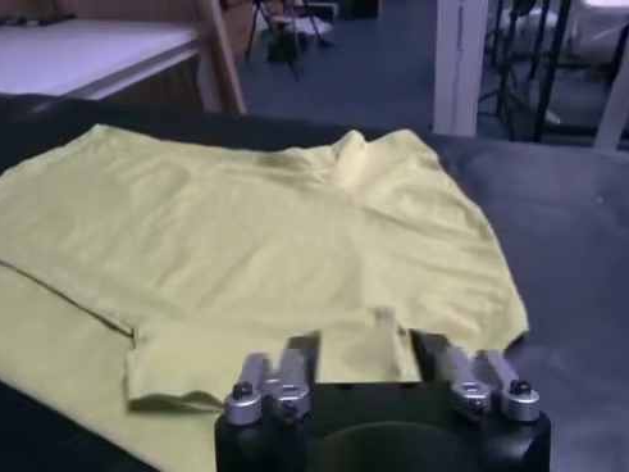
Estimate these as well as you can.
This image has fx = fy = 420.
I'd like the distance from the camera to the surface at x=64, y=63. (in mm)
~998 millimeters

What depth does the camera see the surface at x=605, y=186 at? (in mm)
~393 millimeters

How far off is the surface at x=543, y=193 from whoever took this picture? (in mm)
~396 millimeters

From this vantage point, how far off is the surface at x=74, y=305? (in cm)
~34.5 centimeters

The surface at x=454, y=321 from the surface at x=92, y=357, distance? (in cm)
~25.0 centimeters

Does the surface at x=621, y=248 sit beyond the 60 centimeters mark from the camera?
no

